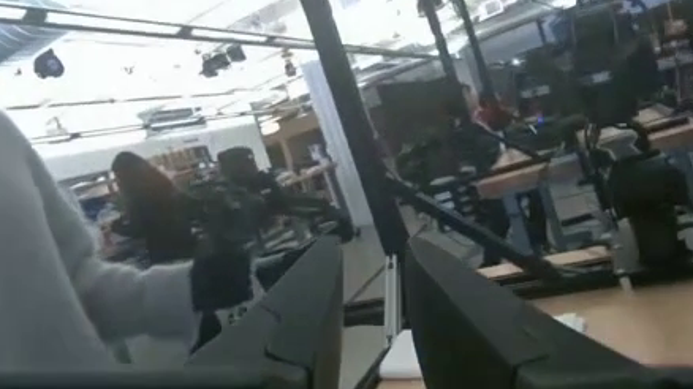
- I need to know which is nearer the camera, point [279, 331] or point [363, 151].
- Point [279, 331]
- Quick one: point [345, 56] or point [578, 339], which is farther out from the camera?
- Point [345, 56]
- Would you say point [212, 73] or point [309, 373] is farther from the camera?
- Point [212, 73]
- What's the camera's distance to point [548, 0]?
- 434.3 cm
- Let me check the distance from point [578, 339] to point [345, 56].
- 77.4 cm
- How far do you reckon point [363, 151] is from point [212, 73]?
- 465.5 cm
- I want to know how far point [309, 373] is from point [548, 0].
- 491.1 cm
